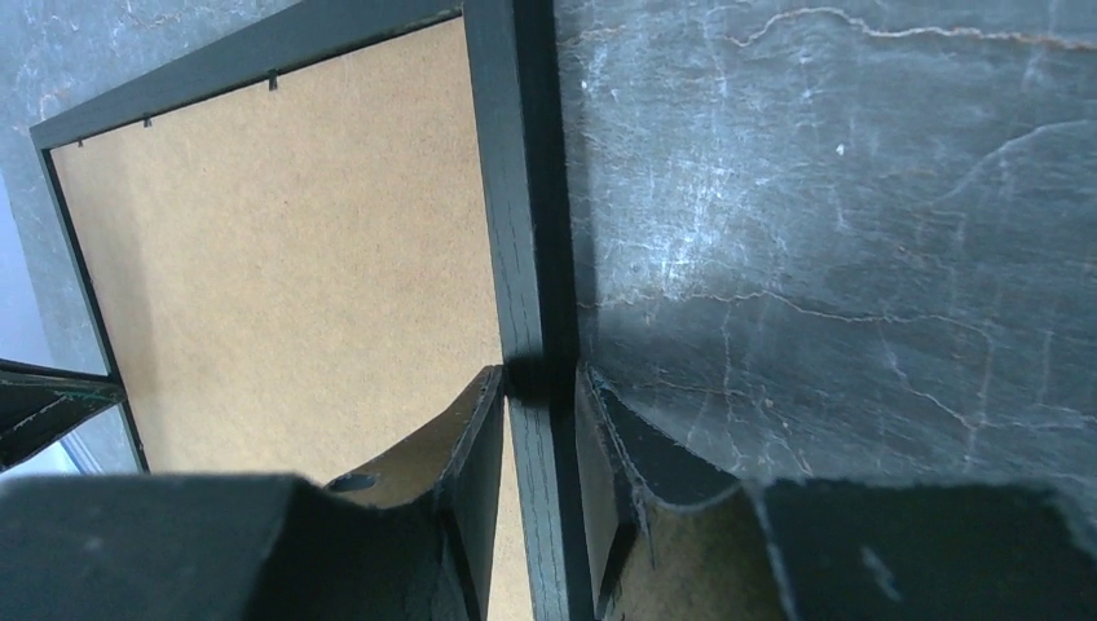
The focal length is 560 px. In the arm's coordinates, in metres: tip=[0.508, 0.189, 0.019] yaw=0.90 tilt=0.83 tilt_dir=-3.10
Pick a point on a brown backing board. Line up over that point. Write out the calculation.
Brown backing board: pixel (280, 212)
Spot straight below the gripper: (540, 374)
Error right in the picture ~ -0.137 m
Error up in the picture ~ 0.033 m
Picture right, in the arm's axes = (cos(yaw), sin(yaw)) = (cos(0.90), sin(0.90)) = (0.622, 0.783)
Picture up, in the arm's axes = (-sin(yaw), cos(yaw)) = (-0.783, 0.622)
Move = error right * picture right + error up * picture up = -0.137 * (0.622, 0.783) + 0.033 * (-0.783, 0.622) = (-0.111, -0.087) m
Goal = tip + move = (0.508, 0.189) + (-0.111, -0.087) = (0.397, 0.102) m
Length of the move = sqrt((-0.111)**2 + (-0.087)**2) = 0.141 m
Lined up already (within 0.02 m)? 0.141 >= 0.02, so no
